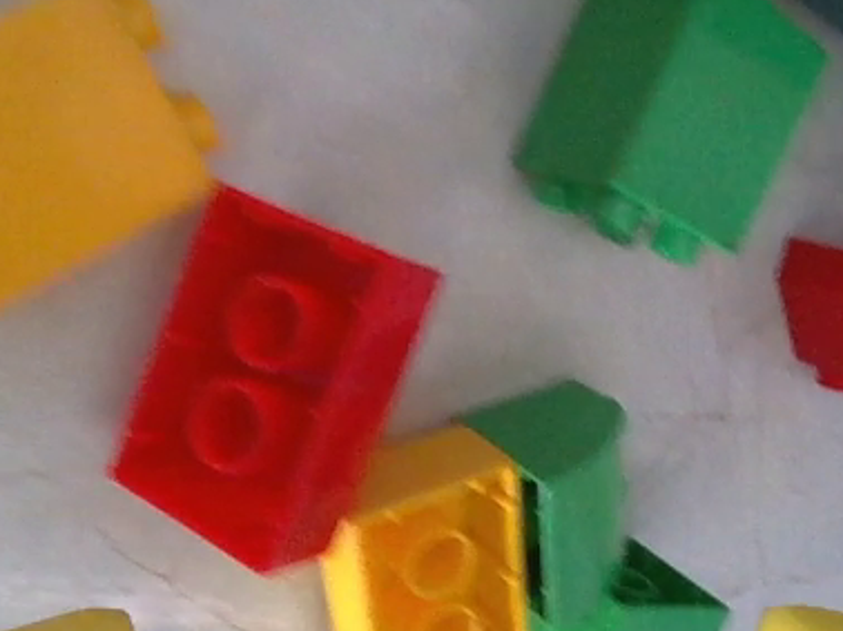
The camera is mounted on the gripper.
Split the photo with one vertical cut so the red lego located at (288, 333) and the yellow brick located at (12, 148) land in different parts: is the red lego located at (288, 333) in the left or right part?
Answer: right
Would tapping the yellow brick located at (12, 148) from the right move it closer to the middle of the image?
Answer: no
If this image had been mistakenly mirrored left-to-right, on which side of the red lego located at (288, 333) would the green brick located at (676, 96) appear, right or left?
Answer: left
